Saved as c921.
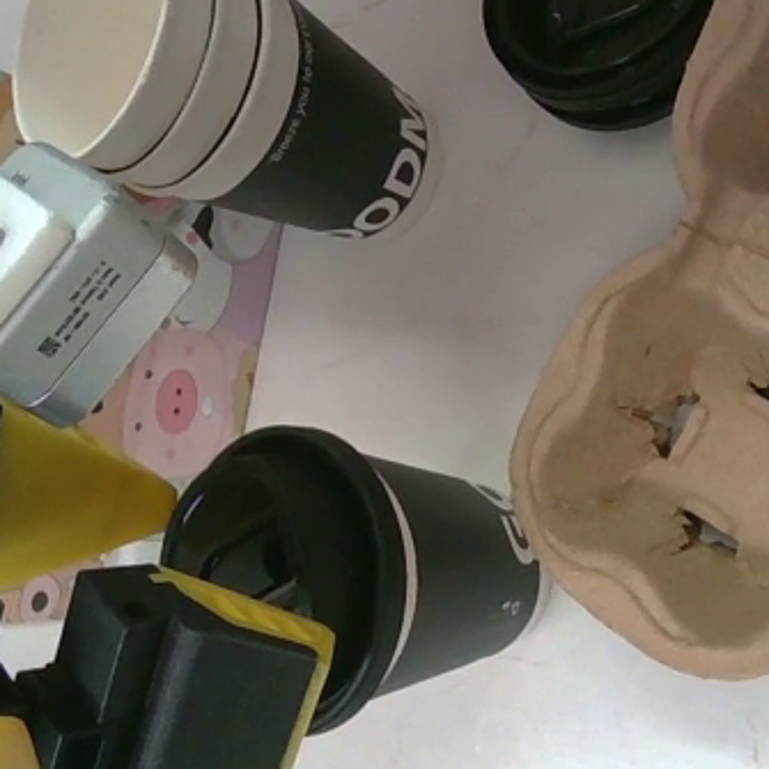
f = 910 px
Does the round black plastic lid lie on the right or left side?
left
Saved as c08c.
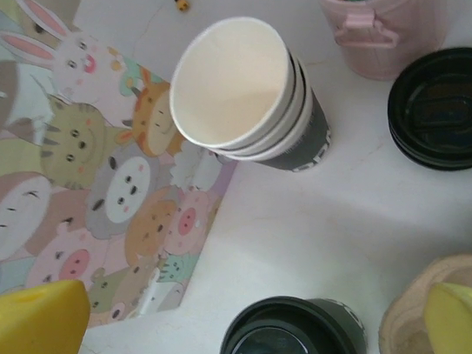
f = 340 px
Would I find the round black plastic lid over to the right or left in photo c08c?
right
